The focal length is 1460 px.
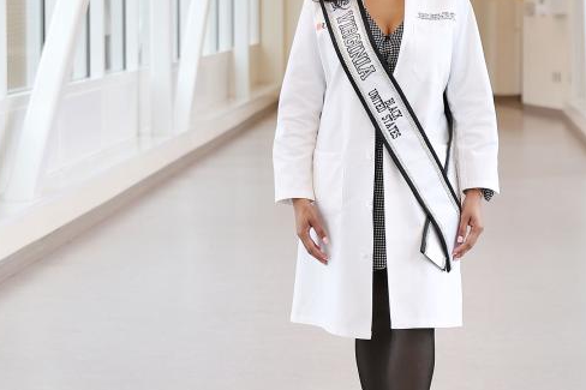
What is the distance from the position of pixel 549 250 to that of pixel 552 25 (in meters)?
12.4

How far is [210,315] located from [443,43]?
3268 millimetres

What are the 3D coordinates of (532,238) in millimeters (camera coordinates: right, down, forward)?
(1460, 264, 8843)

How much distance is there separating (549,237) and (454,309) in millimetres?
5398

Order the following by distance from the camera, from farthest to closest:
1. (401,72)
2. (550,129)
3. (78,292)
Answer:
(550,129) → (78,292) → (401,72)

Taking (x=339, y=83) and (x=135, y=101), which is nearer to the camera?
(x=339, y=83)

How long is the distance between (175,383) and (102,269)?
102 inches

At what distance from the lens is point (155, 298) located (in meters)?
7.03

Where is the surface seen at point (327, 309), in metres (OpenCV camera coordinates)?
(0.09, 0.28, 3.65)

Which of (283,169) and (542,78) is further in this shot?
(542,78)

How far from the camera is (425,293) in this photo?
3554 millimetres

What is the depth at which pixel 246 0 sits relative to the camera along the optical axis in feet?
69.0

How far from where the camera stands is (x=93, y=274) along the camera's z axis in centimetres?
771

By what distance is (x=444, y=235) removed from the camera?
357 cm

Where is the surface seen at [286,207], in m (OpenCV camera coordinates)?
(-0.05, 0.08, 10.21)

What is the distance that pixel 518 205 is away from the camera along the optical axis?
10360 millimetres

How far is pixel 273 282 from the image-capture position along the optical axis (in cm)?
746

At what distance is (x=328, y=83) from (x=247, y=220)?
6201 millimetres

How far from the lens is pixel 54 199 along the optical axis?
8708 mm

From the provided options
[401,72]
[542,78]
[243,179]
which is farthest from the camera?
[542,78]

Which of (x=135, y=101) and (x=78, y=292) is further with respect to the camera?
(x=135, y=101)

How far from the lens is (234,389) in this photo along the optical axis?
5.25 metres

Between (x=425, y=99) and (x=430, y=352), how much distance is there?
0.64m
